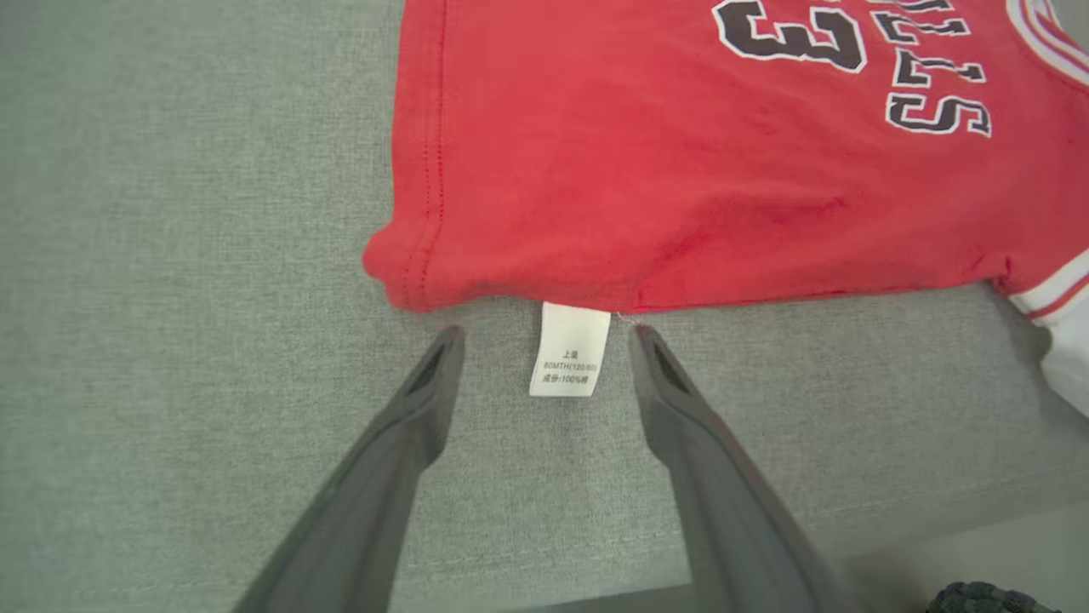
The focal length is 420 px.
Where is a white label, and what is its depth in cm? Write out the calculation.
Location: (569, 349)
Edges: (563, 397), (577, 308)
Size in pixels = sqrt((577 - 563)^2 + (397 - 308)^2) = 90 px
True size: about 3.2 cm
Distance = focal length * true size / size in pixels = 420 * 3.2 / 90 = 14.9 cm
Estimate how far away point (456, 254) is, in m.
0.134
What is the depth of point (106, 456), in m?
0.127
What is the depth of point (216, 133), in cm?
15.6
